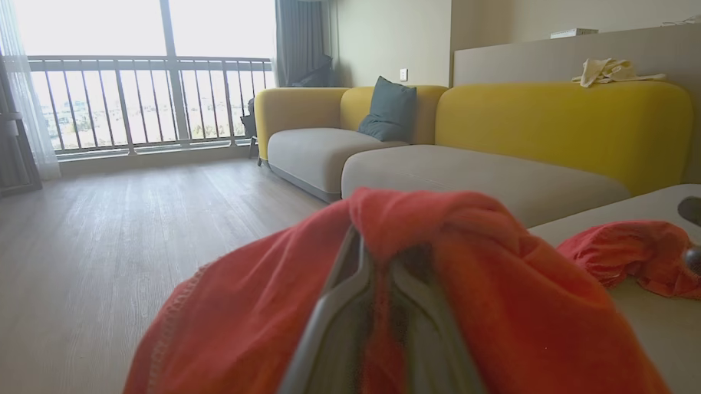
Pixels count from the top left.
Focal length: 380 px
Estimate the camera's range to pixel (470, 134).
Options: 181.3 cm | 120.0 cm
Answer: 181.3 cm
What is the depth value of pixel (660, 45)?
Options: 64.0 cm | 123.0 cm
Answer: 123.0 cm
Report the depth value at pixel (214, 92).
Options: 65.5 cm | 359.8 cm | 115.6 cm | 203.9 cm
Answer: 359.8 cm
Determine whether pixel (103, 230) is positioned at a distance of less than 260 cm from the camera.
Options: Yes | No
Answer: Yes
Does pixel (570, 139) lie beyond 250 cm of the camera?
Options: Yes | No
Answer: No
